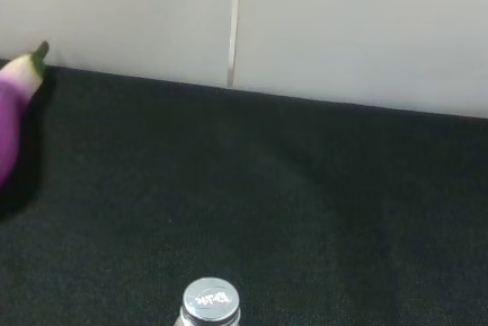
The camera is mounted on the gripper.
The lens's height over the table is 370 mm.
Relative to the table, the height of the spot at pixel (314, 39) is 58 mm.
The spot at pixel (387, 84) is 21 mm above the table.
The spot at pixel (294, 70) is 24 mm above the table.
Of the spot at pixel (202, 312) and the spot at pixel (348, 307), the spot at pixel (202, 312) is higher.
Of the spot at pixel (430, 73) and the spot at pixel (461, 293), the spot at pixel (430, 73) is higher.
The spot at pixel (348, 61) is 39 mm above the table.
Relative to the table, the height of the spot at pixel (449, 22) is 89 mm.
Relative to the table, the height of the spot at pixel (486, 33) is 82 mm.
